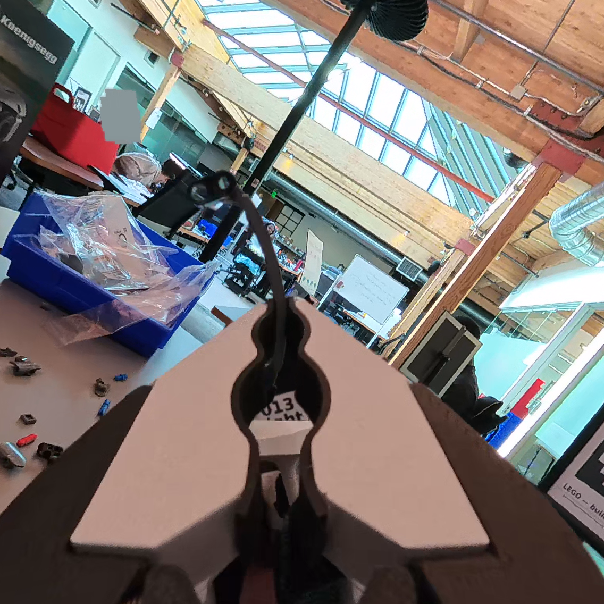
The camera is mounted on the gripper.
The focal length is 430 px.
> Give the depth of the spot at x=29, y=219 relative to the camera. Reply in plain English.
Roughly 483 millimeters from the viewpoint.
> What is the Euclidean distance between the spot at x=45, y=234 and the spot at x=144, y=414? Reply in plain English.
Around 504 millimeters, point to point.
> How far into the scene is the spot at x=45, y=234, counting from the camera? Reply in plain English.
499 millimeters, roughly.
> What is the distance between the spot at x=539, y=551 and the spot at x=29, y=219, measured point to point? Reply in plain English.
The distance is about 558 millimeters.
> I want to know how far the spot at x=238, y=526 is from the spot at x=335, y=423. Reply in plain English.
It's about 27 millimeters.
> What's the range from the camera to the spot at x=335, y=423? Reply in plain English.
Looks like 83 millimeters.
